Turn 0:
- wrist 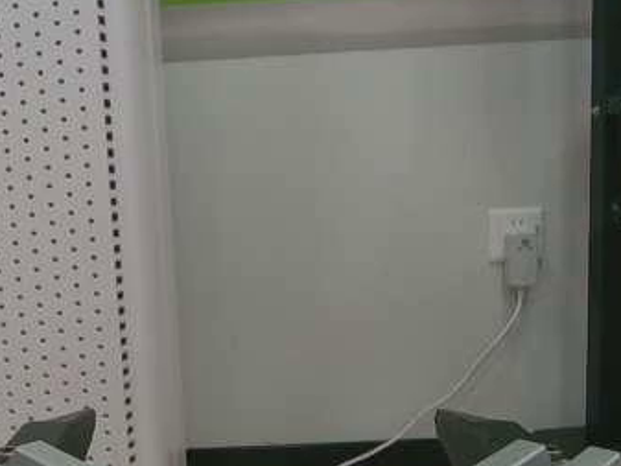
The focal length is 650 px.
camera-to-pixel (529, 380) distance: 983 mm
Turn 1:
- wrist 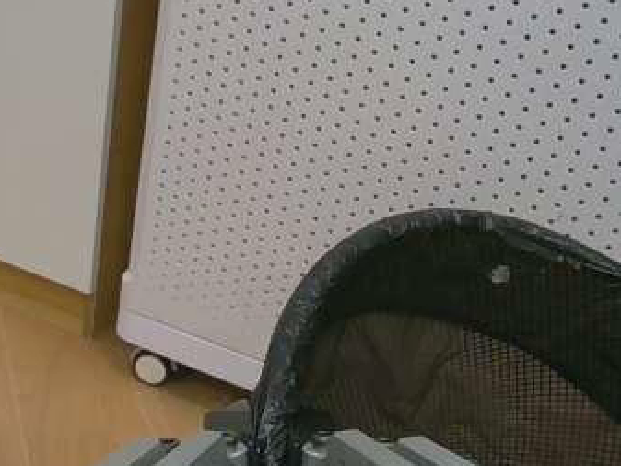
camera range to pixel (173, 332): 667 mm
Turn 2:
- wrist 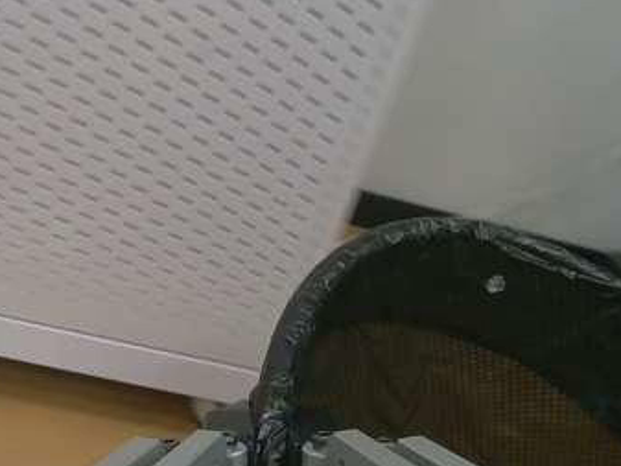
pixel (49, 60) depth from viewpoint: 414 mm
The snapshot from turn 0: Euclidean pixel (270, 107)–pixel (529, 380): 542 mm
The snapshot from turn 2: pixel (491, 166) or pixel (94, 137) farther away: pixel (491, 166)
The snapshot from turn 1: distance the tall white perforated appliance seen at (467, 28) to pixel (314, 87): 129 mm
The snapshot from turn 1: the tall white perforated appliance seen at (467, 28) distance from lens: 528 mm
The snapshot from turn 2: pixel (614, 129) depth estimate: 926 mm
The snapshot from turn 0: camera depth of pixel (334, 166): 913 mm
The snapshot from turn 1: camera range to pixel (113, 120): 624 mm
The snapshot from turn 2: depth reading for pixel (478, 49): 854 mm
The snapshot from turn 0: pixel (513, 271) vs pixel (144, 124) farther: pixel (513, 271)
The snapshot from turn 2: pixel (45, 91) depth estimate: 421 mm
